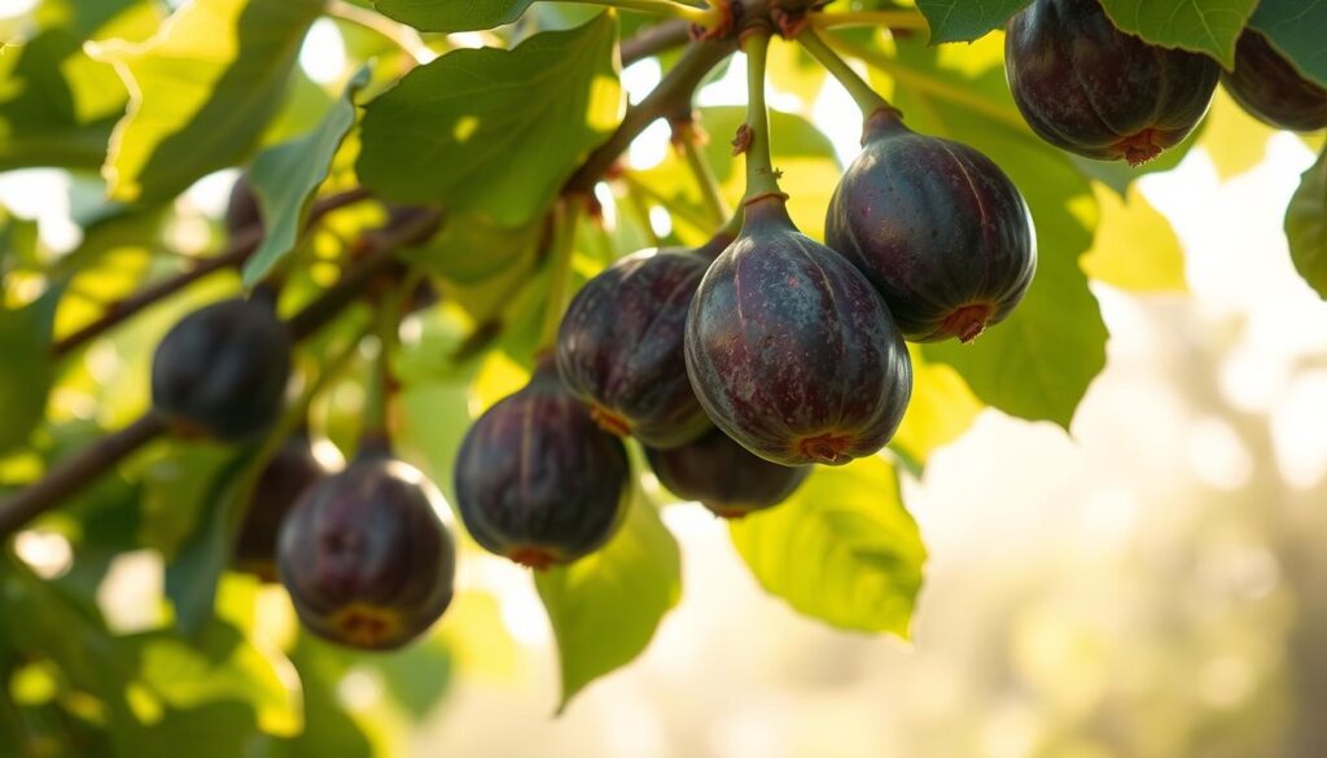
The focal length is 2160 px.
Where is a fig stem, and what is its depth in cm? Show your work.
Pixel: (758, 121)
Opposite edges: (756, 27), (761, 197)
Size in the image = √((761 - 756)² + (197 - 27)²) = 170 px
True size ≈ 3.9 cm
Distance = focal length · true size / size in the image = 2160 · 3.9 / 170 = 49.6 cm
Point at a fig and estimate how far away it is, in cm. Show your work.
Pixel: (795, 346)
Opposite edges: (748, 204), (853, 455)
Size in the image = √((853 - 748)² + (455 - 204)²) = 272 px
True size ≈ 5.5 cm
Distance = focal length · true size / size in the image = 2160 · 5.5 / 272 = 43.7 cm
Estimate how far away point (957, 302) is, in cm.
44.7
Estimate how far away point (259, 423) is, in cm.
68.6
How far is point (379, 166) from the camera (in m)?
0.531
